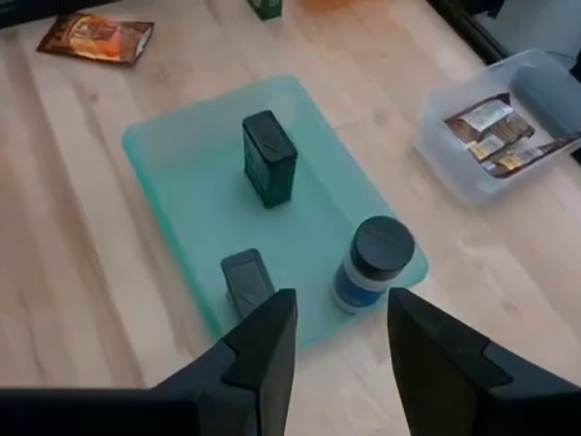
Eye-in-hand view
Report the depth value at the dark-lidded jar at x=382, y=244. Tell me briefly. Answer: The distance from the camera to the dark-lidded jar at x=382, y=244 is 299 mm.
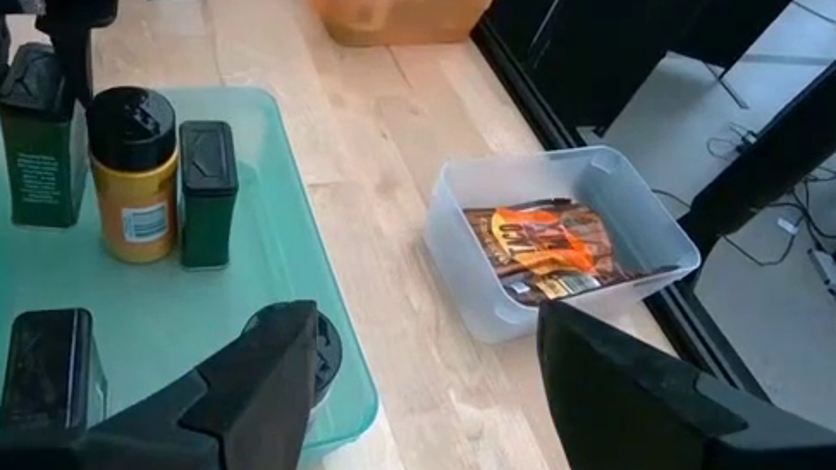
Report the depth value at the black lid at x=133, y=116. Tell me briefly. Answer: The distance from the camera to the black lid at x=133, y=116 is 291 mm.
